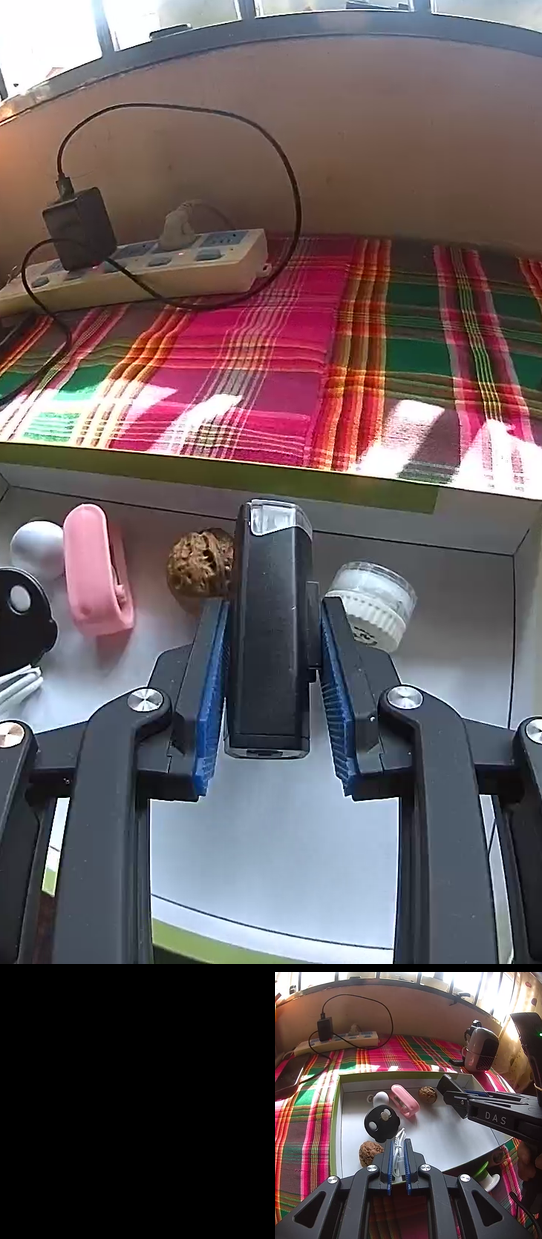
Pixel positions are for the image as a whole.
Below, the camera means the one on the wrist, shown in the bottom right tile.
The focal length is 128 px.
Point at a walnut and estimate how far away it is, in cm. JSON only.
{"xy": [370, 1153], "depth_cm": 10.9}
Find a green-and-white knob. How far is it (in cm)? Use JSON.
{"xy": [486, 1177], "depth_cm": 10.5}
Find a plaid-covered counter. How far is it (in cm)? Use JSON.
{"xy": [294, 1124], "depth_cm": 14.3}
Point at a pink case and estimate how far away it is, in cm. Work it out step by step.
Position in the image: (405, 1101)
Endpoints: (391, 1087), (415, 1114)
Size in pixels = sqrt((415 - 391)**2 + (1114 - 1087)**2) = 36 px
Real size ~ 4.8 cm
Distance = focal length * real size / size in pixels = 128 * 4.8 / 36 = 17.1 cm
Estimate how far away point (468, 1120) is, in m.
0.19
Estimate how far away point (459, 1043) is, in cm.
48.6
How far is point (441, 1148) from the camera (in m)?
0.15
